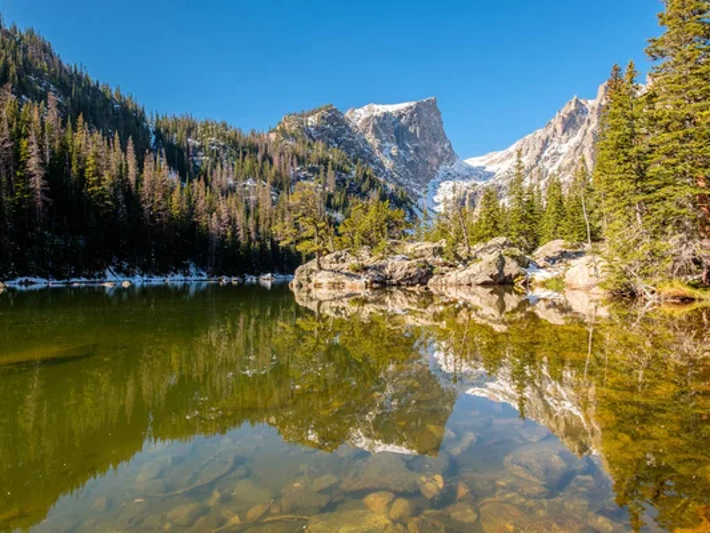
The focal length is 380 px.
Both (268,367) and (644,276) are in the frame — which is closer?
(268,367)

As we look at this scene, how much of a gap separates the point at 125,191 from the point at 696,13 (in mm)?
79172

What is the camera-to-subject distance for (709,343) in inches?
483

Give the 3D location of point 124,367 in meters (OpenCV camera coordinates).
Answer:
(-6.08, 2.65, 9.83)

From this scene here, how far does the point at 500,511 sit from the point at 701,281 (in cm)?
2752

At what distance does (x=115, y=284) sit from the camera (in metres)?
53.8

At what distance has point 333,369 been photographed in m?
10.0

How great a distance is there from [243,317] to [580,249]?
51124 millimetres

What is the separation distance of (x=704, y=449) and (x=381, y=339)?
9.69 m

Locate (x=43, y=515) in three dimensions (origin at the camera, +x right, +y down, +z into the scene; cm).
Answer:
(-345, 275, 411)

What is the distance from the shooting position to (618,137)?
26.6m

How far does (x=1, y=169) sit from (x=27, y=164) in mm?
2988

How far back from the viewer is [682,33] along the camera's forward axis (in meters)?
21.9

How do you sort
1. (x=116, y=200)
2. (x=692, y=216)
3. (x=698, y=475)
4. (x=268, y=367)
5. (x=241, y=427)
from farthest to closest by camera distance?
1. (x=116, y=200)
2. (x=692, y=216)
3. (x=268, y=367)
4. (x=241, y=427)
5. (x=698, y=475)

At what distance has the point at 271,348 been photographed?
42.1ft

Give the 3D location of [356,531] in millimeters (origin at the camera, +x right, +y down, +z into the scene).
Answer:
(13, 2752, 3920)

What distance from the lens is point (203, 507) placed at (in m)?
4.29

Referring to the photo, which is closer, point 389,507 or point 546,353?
point 389,507

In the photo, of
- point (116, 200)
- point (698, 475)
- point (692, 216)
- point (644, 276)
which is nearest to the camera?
point (698, 475)

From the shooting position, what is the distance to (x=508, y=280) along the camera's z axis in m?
47.8

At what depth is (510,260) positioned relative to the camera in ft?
158

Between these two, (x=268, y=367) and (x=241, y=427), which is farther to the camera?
(x=268, y=367)

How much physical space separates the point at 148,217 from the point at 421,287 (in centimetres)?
5319
